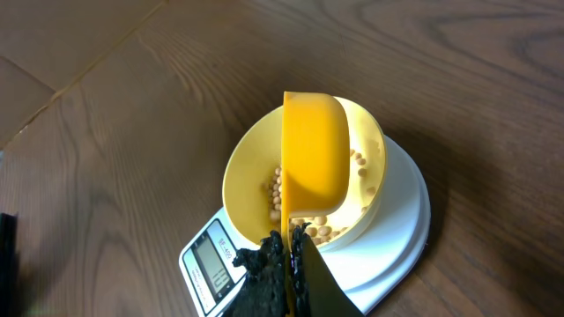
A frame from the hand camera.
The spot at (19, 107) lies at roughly 723 mm from the camera.
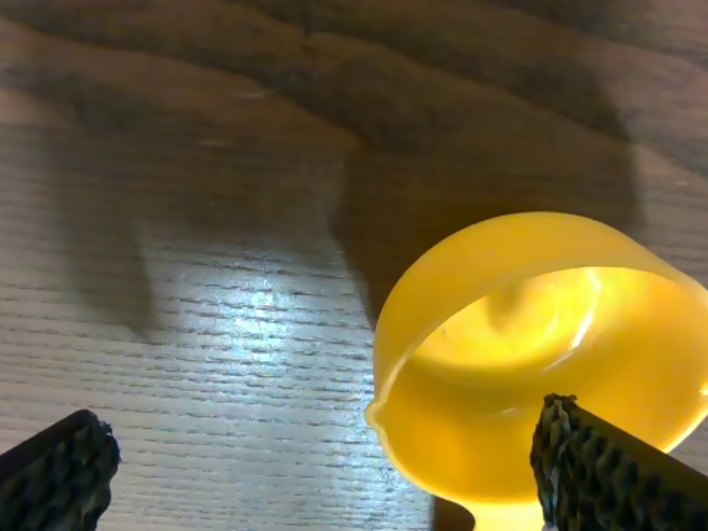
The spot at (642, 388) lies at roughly 104 mm from the camera.
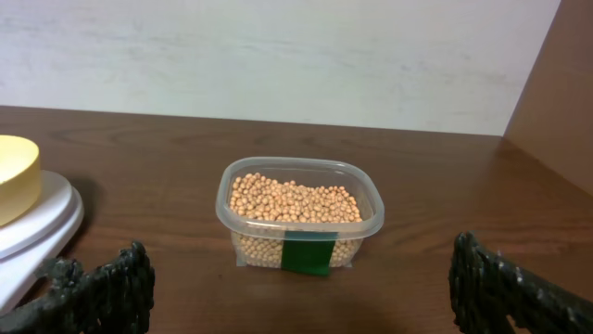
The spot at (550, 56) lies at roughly 592 mm from the camera.
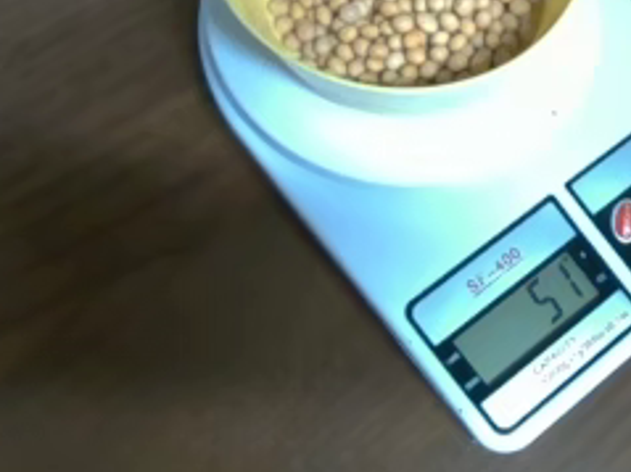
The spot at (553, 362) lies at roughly 282 mm from the camera.
